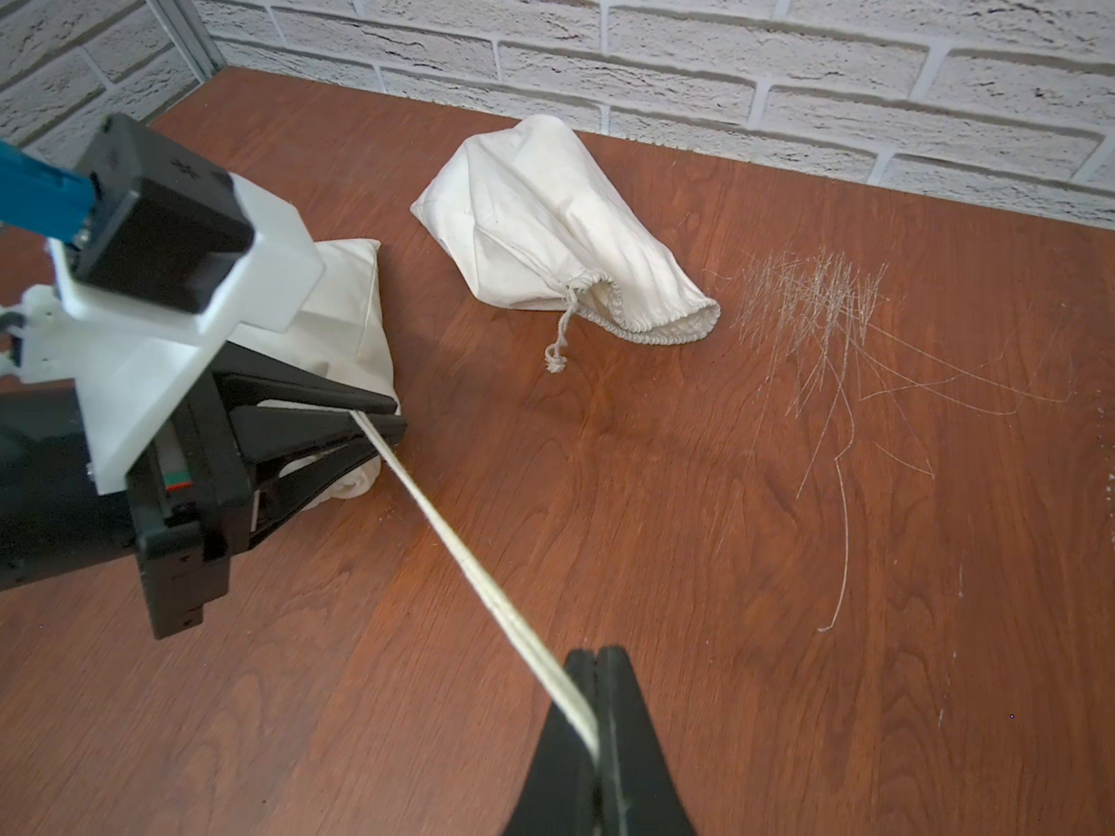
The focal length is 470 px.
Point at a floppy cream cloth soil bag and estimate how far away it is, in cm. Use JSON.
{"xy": [547, 242], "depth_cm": 31.5}
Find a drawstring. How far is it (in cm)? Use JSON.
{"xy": [556, 361], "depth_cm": 37.6}
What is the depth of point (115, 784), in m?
0.261
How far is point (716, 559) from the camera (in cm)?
31.3
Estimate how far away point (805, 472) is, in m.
0.342
